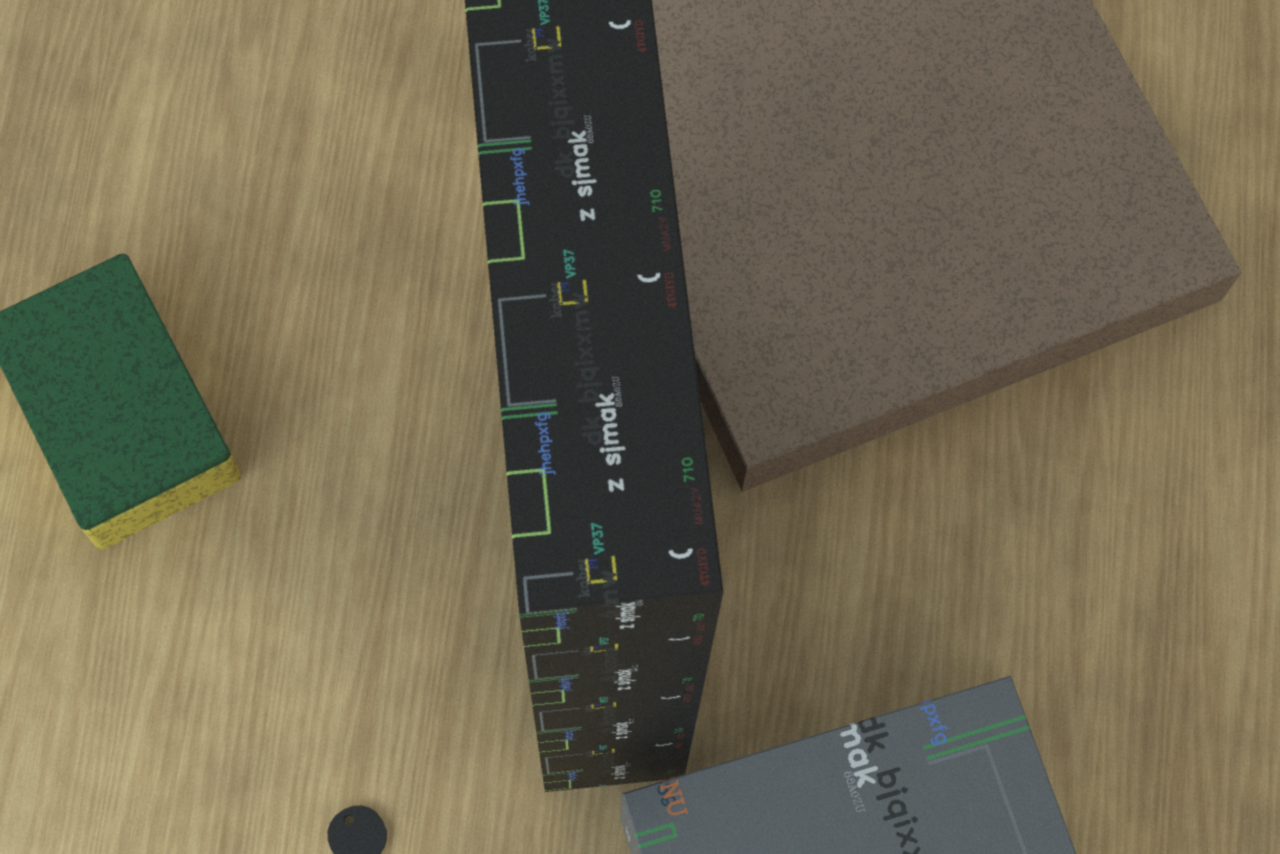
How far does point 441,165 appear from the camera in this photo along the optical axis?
956mm

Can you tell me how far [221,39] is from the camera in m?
0.97

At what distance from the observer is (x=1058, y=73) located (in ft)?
3.08

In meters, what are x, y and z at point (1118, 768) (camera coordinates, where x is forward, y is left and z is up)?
(0.873, -0.193, -0.138)

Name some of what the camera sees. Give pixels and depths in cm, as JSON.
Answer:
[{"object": "box", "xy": [595, 385], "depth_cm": 61.0}]

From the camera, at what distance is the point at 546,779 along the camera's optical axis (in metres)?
0.84

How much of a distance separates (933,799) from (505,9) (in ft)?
1.12

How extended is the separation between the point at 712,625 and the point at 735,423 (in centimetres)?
26.4

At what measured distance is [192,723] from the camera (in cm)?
87.2

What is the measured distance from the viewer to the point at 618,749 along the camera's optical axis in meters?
0.80

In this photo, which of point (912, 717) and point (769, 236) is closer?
point (912, 717)

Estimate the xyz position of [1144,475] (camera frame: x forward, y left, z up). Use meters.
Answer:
(0.914, -0.213, -0.021)

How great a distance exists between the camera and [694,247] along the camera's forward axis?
35.78 inches

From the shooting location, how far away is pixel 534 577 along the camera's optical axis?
0.59 m

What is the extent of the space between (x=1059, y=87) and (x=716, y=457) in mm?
220

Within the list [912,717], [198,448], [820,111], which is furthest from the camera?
[820,111]

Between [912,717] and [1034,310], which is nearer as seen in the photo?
[912,717]

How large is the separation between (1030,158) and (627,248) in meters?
0.35
